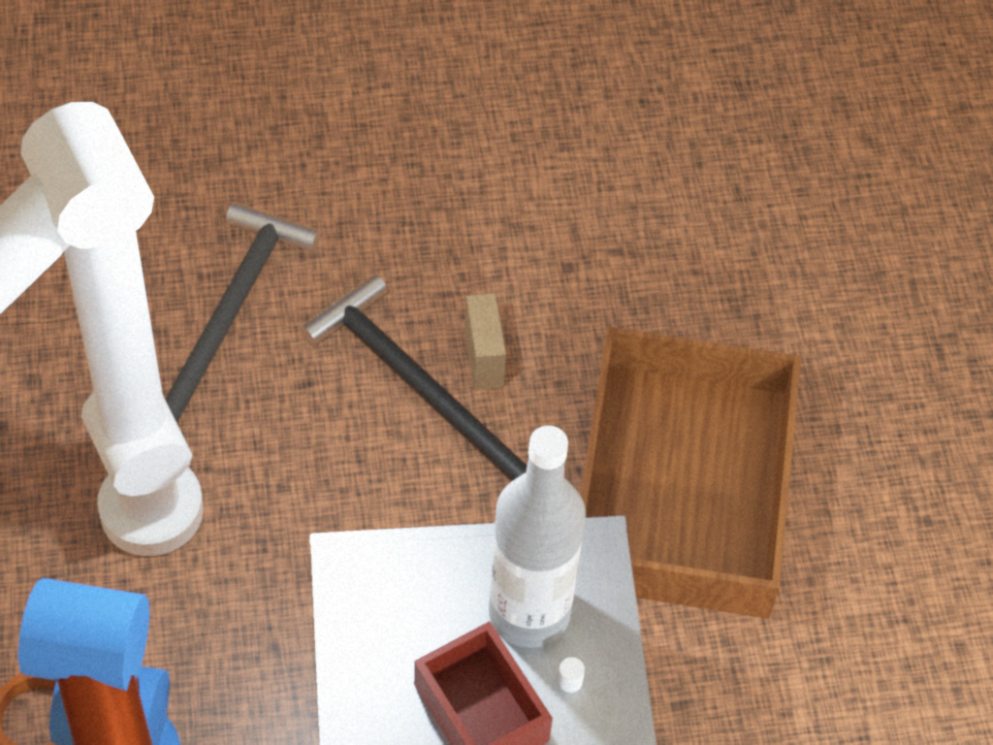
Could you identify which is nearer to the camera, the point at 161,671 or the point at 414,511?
the point at 161,671

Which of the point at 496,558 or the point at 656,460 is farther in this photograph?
the point at 656,460

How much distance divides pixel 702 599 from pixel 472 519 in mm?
264

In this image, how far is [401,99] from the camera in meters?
2.560

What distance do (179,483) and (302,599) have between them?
0.602ft

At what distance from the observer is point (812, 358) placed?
237.2 cm

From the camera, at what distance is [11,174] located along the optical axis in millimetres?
2473

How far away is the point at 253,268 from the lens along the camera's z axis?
2.382 m

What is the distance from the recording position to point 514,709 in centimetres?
184.6

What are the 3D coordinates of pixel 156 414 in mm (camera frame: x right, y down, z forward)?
(-335, 42, 2032)

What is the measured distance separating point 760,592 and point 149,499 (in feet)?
2.108

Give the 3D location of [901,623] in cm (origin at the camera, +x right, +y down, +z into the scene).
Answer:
(43.1, 26.7, 219.1)

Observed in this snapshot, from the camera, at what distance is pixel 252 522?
222.7cm

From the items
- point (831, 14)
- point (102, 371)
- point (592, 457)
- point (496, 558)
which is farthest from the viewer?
point (831, 14)

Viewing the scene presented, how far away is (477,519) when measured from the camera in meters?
2.240

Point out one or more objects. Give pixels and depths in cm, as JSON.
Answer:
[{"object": "bottle", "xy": [536, 547], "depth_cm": 172.5}, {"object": "box", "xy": [485, 341], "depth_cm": 228.3}]

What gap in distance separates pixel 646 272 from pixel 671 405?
0.189 metres

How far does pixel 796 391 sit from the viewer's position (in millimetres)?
2262
